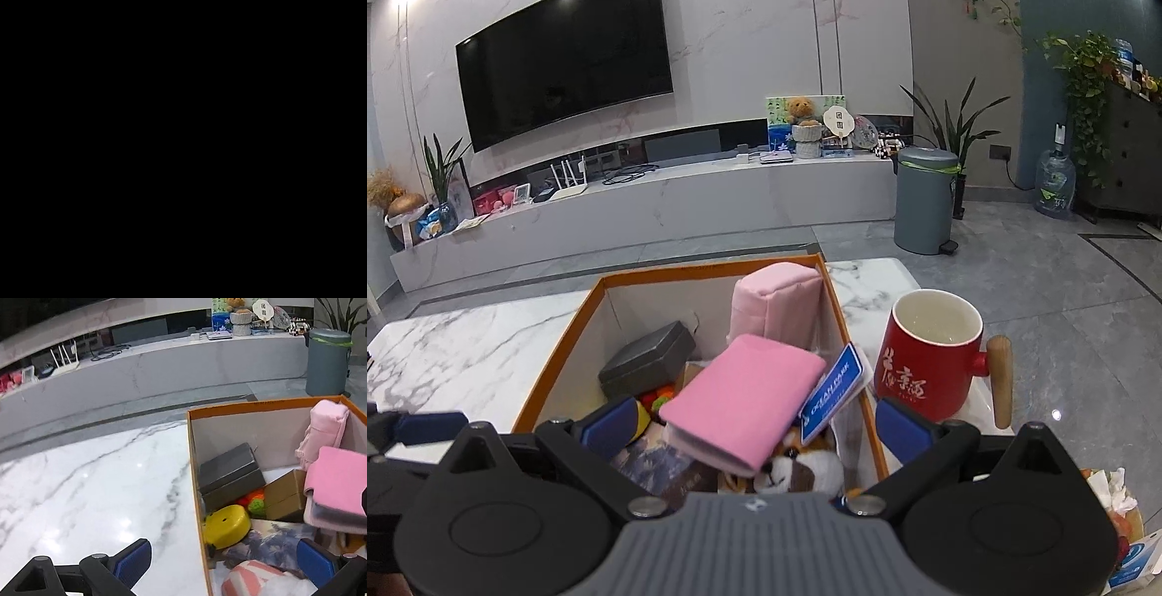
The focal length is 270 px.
Question: Work out how far the folded pink cloth @ 342,485 is from the white marble table @ 64,484. (in millimeters)
Answer: Approx. 433mm.

Question: Estimate how far the pink pouch @ 326,427 lies from the grey case @ 231,473 in the physical scene. (in millimeters)
Answer: Approx. 118mm.

Question: what depth is the white marble table @ 64,484 at
(in millimeters)
Answer: Approx. 444mm.

Question: please estimate depth for the orange-rimmed cardboard box @ 258,406
(in millimeters)
Answer: Approx. 324mm.

Question: How much larger is the depth of the point at 178,298 than that of the folded pink cloth @ 342,485 (millimeters)?
Answer: Approx. 1392mm.

Question: Tell me how far into the scene the brown box @ 285,496 sits, measured from the camera. (in millimeters)
Answer: Approx. 252mm.

Question: Which object lies further away from the lens, the point at 42,350 or the grey case @ 231,473?
Answer: The point at 42,350.

